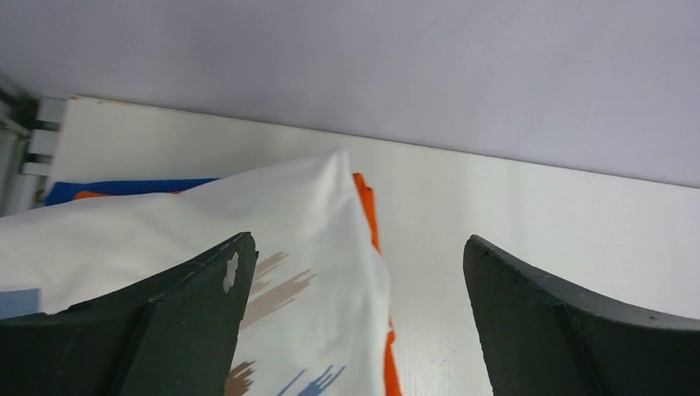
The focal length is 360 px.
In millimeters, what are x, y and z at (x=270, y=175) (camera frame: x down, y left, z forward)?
(-15, 55, 230)

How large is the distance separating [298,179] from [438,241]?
0.19m

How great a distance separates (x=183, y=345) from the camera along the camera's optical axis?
9.1cm

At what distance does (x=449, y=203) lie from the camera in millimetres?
372

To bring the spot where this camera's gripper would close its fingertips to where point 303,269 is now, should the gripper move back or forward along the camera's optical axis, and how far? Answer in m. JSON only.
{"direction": "forward", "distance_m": 0.078}

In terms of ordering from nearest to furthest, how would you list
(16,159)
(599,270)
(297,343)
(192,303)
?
(192,303) < (297,343) < (16,159) < (599,270)

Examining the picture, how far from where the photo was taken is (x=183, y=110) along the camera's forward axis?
0.32m

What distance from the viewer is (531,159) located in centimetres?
40.7

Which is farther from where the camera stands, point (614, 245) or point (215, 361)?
point (614, 245)

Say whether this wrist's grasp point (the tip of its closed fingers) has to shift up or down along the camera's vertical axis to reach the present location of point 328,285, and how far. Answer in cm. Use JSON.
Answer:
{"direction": "down", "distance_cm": 3.6}

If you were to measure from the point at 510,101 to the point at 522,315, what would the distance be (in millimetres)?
236

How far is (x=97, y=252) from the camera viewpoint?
199 mm

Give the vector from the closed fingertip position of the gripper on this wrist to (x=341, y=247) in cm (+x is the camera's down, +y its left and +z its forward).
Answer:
(1.3, 0.9, 8.2)

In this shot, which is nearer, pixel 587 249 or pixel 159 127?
pixel 159 127

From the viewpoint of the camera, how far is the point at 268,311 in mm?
220

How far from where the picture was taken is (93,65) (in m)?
0.25

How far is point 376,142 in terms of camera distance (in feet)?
1.19

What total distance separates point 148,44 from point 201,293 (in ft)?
0.66

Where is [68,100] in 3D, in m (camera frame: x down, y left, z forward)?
(-0.083, 0.244, 0.298)

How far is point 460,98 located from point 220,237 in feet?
0.68

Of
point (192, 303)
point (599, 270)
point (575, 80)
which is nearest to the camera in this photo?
point (192, 303)

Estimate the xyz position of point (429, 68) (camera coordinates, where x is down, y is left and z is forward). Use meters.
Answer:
(-0.091, -0.052, 0.249)

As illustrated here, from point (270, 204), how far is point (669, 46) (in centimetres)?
28.0

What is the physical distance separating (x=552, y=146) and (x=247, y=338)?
0.34 meters

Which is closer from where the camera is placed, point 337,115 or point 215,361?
point 215,361

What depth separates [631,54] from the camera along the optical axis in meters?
0.24

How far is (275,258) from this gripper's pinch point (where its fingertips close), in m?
0.09
